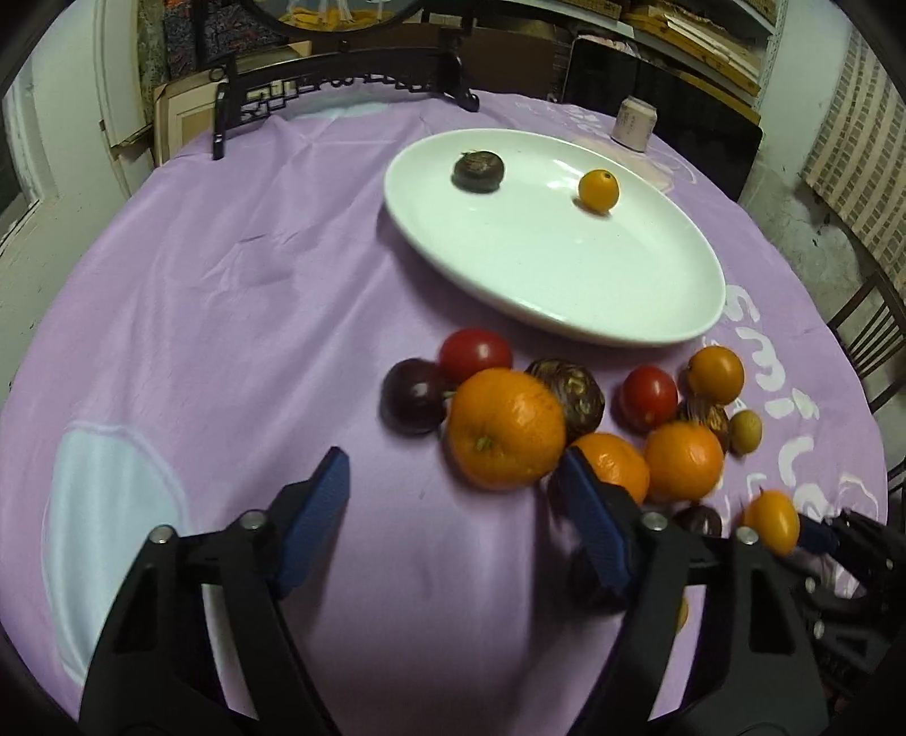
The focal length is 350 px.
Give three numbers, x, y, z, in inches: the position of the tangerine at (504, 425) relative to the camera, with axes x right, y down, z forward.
(0.7, 0.8, 4.3)
